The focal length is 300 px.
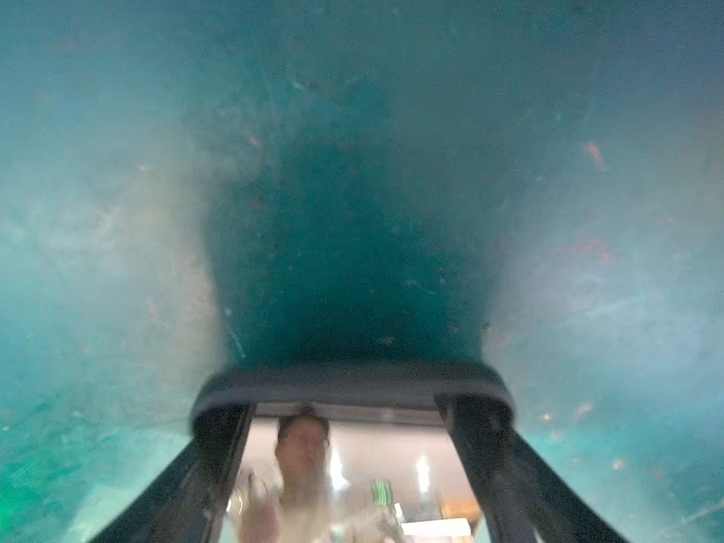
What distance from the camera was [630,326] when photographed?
0.090m

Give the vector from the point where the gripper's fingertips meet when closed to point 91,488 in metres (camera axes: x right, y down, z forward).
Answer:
(-0.089, 0.027, 0.010)

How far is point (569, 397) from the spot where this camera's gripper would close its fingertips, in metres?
0.070

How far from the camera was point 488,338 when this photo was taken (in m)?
0.088

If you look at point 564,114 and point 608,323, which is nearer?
point 564,114

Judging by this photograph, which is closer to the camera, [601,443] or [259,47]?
[259,47]

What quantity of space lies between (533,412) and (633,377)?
0.099ft

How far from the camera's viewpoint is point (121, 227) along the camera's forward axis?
0.069 metres

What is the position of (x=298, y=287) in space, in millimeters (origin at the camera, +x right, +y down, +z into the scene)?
(-16, 4, 78)

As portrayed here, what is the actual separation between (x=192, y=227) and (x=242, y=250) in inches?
0.49

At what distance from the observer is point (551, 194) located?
0.238ft

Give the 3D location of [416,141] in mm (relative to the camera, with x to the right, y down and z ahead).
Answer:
(12, -27, 66)

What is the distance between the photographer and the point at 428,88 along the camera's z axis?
61mm

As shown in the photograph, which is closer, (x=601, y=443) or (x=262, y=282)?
(x=262, y=282)

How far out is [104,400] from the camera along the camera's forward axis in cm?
9.1

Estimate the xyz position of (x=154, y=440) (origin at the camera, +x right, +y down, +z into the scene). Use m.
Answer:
(-0.068, 0.051, 0.099)

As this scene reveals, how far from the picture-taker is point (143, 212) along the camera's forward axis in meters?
0.068

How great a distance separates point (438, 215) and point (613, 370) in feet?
0.238

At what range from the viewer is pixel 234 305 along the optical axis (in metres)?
0.080

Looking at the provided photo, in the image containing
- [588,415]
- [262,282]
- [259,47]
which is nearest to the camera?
[259,47]

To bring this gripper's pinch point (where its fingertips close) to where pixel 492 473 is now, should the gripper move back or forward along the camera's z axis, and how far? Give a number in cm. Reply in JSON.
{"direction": "back", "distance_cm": 1.8}

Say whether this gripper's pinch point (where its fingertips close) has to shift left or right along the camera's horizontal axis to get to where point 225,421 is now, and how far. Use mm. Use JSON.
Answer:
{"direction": "left", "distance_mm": 32}

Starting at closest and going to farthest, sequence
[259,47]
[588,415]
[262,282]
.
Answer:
[259,47]
[262,282]
[588,415]

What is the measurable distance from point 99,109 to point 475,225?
3.40 inches

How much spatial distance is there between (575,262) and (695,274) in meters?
0.033

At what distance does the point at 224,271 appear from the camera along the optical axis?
2.97 inches

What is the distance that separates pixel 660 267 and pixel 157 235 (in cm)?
12.7
